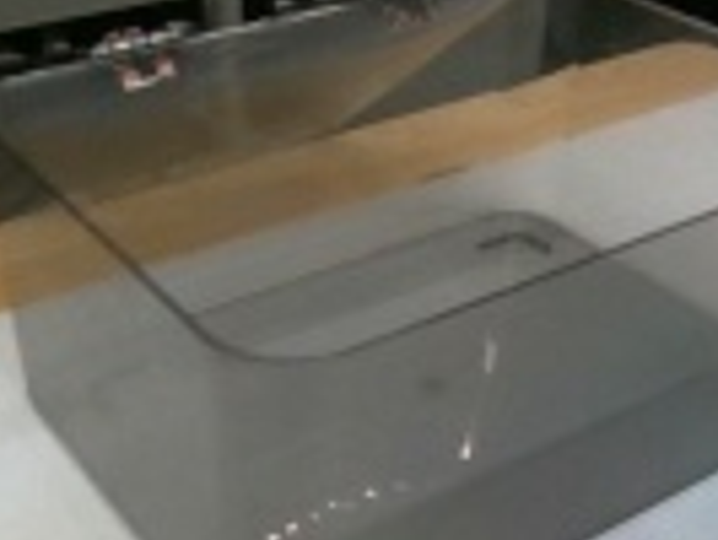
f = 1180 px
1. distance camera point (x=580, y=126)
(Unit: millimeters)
462 mm.
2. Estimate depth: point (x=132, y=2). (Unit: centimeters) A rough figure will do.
191 cm.
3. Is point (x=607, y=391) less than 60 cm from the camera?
Yes.
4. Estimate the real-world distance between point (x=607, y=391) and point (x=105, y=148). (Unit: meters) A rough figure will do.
0.18 m.
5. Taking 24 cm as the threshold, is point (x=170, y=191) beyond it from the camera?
Yes.
